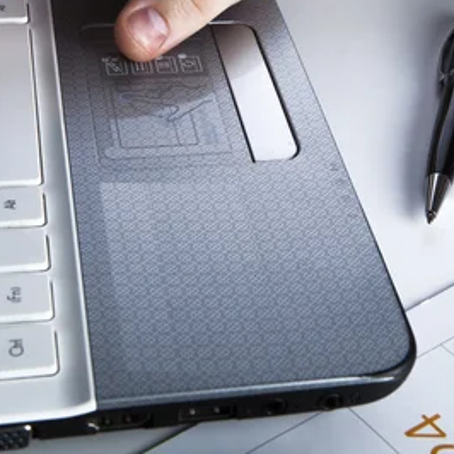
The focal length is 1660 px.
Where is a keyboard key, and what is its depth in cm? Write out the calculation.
Pixel: (5, 108)
Edges: (2, 26), (9, 185)
Apparent span = √((9 - 2)² + (185 - 26)²) = 159 px
True span ≈ 8.2 cm
Distance from the camera = focal length × true span / apparent span = 1660 × 8.2 / 159 = 85.6 cm
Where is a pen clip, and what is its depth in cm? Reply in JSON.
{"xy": [448, 53], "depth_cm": 96.5}
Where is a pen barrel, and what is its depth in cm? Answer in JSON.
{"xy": [451, 123], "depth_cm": 91.0}
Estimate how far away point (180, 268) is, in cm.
78.4
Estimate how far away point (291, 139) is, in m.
0.88
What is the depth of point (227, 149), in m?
0.86
